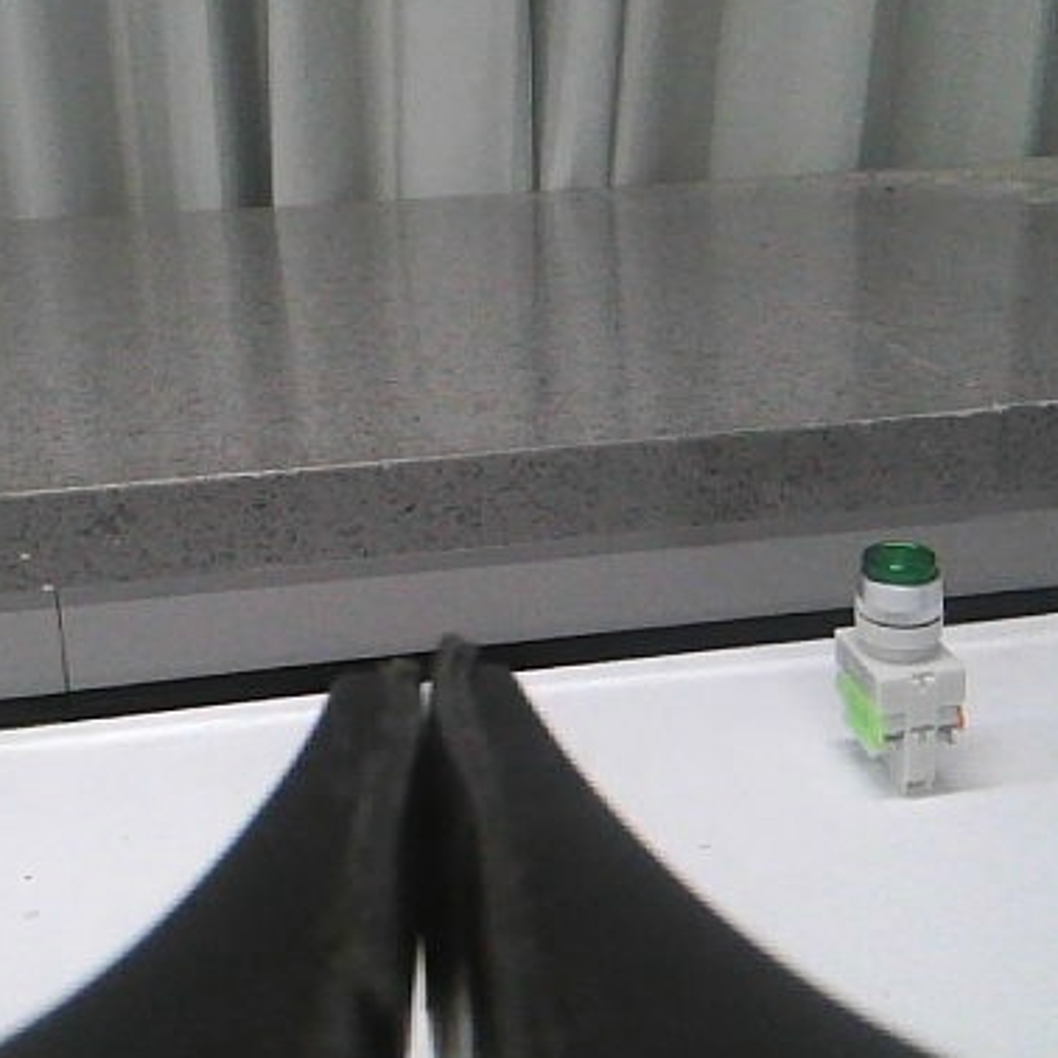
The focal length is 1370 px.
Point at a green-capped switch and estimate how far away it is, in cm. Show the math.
Position in the image: (897, 706)
Edges: (870, 548), (927, 790)
Size in the image = √((927 - 870)² + (790 - 548)²) = 249 px
Actual size ≈ 8.5 cm
Depth = focal length × actual size / size in the image = 1370 × 8.5 / 249 = 46.8 cm
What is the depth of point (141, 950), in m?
0.074
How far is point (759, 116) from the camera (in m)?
1.199
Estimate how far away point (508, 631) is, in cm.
56.1
